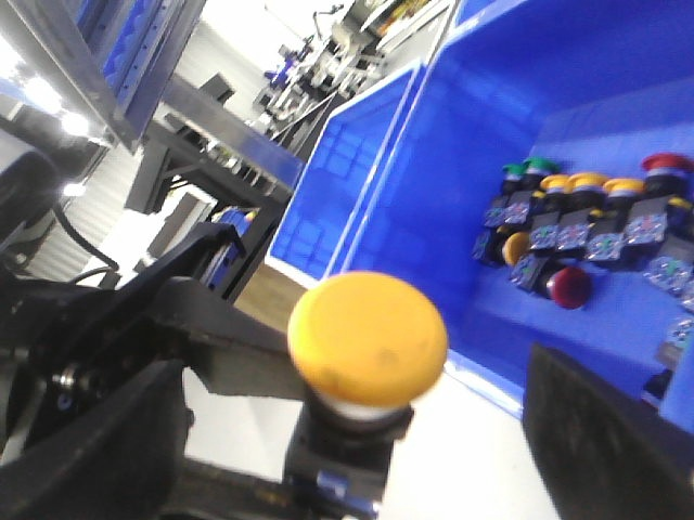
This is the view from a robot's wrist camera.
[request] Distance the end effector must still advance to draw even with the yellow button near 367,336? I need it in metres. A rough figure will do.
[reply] About 0.01 m
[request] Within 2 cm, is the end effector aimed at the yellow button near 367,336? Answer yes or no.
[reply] Yes
